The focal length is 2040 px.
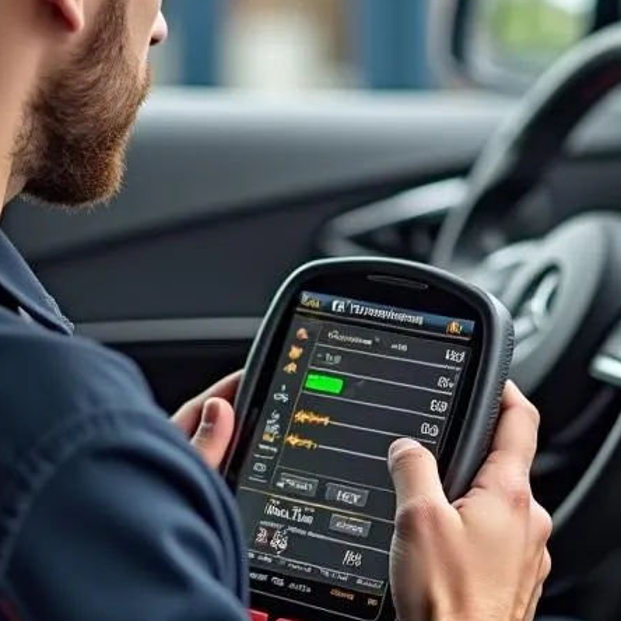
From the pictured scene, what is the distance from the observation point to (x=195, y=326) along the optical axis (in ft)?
8.16

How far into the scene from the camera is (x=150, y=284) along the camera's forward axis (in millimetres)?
2543

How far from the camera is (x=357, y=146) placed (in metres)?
2.62

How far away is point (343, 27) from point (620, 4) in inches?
281

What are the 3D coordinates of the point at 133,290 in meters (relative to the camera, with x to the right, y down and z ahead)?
(-0.22, -0.03, 2.53)

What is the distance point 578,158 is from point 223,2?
5.78m

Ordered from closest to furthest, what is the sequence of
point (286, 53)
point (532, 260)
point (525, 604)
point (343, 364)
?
point (525, 604)
point (343, 364)
point (532, 260)
point (286, 53)

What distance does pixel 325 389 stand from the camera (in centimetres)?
149

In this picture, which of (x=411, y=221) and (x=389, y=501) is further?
(x=411, y=221)

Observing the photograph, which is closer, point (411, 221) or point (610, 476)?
point (610, 476)

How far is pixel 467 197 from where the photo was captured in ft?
7.23

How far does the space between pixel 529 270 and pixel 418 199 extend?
1.78ft

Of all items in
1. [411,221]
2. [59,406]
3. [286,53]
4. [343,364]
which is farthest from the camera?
[286,53]

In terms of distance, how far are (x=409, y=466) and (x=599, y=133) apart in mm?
1425

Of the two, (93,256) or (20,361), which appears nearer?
(20,361)

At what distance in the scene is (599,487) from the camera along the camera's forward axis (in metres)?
1.72

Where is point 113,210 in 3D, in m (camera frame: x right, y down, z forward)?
(-0.24, -0.12, 2.53)

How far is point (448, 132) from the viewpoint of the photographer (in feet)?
8.68

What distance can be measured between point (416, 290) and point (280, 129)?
1.14m

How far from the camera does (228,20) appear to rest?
9.06 m

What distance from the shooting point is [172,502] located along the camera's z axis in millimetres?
958

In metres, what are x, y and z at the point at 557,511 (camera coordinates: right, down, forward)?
(0.21, 0.17, 1.76)

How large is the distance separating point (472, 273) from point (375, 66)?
5106 millimetres
